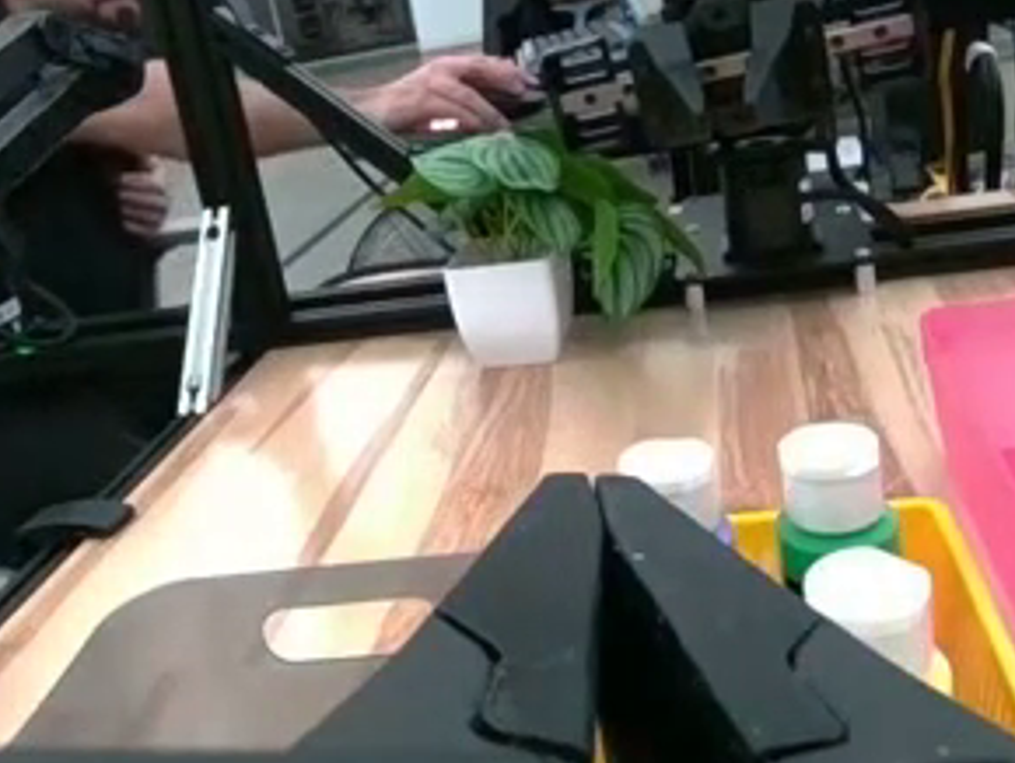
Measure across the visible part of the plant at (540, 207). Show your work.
True size ≈ 15.2 cm
Opposite edges: (433, 150), (662, 271)
Size in the image = √((662 − 433)² + (271 − 150)²) = 259 px
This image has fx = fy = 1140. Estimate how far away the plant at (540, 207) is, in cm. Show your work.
Distance from the camera = focal length × true size / size in the image = 1140 × 15.2 / 259 = 66.9 cm
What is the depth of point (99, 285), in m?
0.973
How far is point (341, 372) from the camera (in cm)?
75.6
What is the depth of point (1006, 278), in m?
0.697
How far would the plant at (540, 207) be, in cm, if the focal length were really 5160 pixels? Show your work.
Distance from the camera = focal length × true size / size in the image = 5160 × 15.2 / 259 = 302.8 cm
